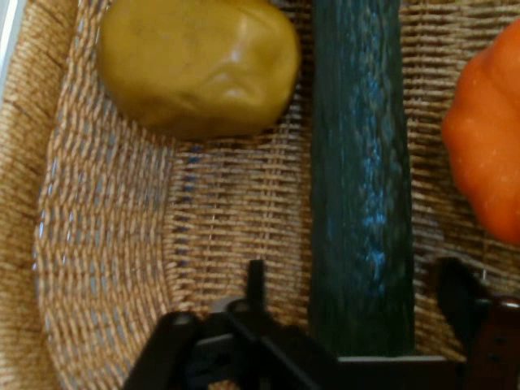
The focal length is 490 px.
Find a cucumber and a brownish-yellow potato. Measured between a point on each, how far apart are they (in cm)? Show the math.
Cucumber: at (361, 286), depth ≈ 17.5 cm
Brownish-yellow potato: at (199, 69), depth ≈ 19.4 cm
Offset across the image ≈ 10.2 cm
Depth offset = 19.4 − 17.5 = 1.9 cm
Total distance = √(offset across the image² + depth offset²) = √(10.2² + 1.9²) = 10.4 cm
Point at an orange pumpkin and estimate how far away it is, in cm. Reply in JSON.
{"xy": [481, 125], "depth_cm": 16.7}
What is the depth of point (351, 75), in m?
0.186
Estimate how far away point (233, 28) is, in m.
0.194
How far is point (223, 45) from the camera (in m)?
0.194
